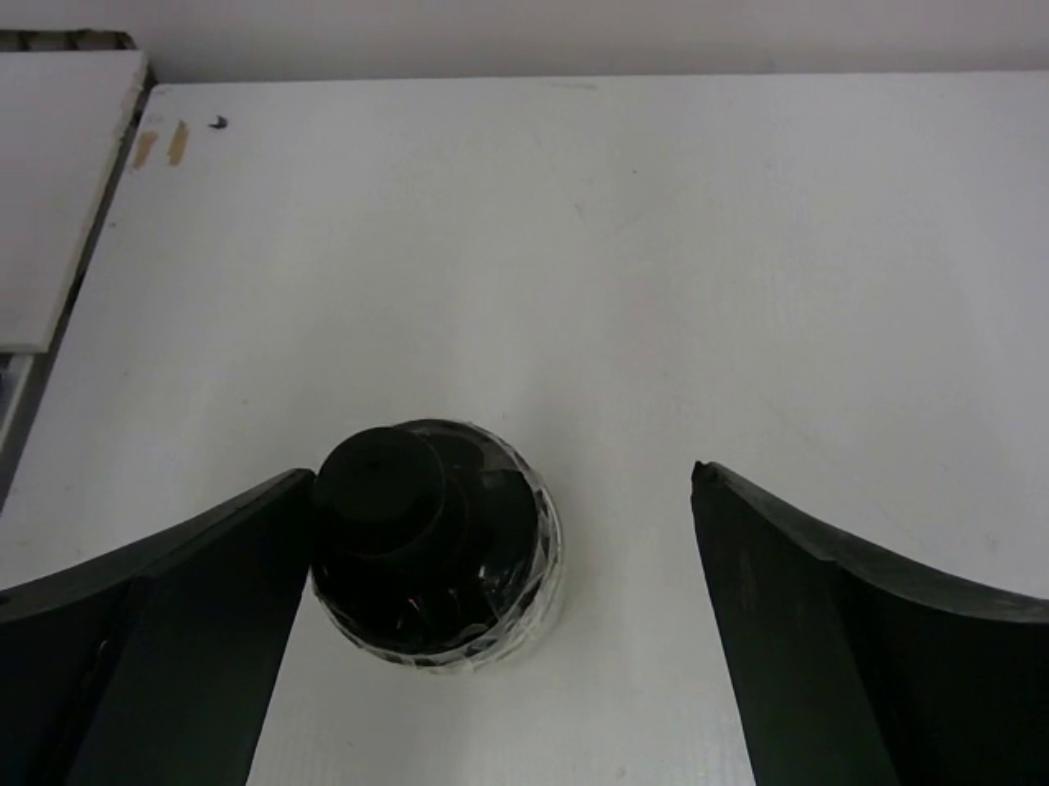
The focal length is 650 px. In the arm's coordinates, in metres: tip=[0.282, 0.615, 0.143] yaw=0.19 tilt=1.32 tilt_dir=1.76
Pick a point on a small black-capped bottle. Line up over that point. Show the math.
Small black-capped bottle: pixel (438, 531)
Spot straight below the gripper: (516, 571)
Error right in the image ≈ -0.011 m
Error up in the image ≈ -0.019 m (measured in the arm's xy plane; from this camera angle, the point appears above the landing spot)
Image right, in the arm's axes = (cos(yaw), sin(yaw)) = (cos(0.19), sin(0.19)) = (0.982, 0.189)
Image up, in the arm's axes = (-sin(yaw), cos(yaw)) = (-0.189, 0.982)
Move = error right * image right + error up * image up = -0.011 * (0.982, 0.189) + (-0.019) * (-0.189, 0.982) = (-0.007, -0.021) m
Target = tip + move = (0.282, 0.615) + (-0.007, -0.021) = (0.275, 0.594) m
Length of the move = sqrt((-0.007)^2 + (-0.021)^2) = 0.022 m
Lined up before the move (within 0.02 m)? 0.022 >= 0.02, so no
